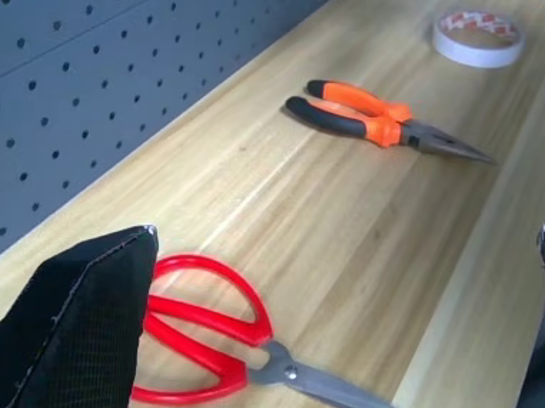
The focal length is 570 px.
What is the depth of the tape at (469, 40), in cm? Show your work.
Physical span ≈ 8.4 cm
Edges: (432, 40), (522, 40)
Span in pixels = 522 − 432 = 90 px
Depth = focal length × physical span ÷ span in pixels = 570 × 8.4 ÷ 90 = 53.2 cm
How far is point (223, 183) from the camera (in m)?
0.379
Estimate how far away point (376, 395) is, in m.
0.272
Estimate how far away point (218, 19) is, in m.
0.442
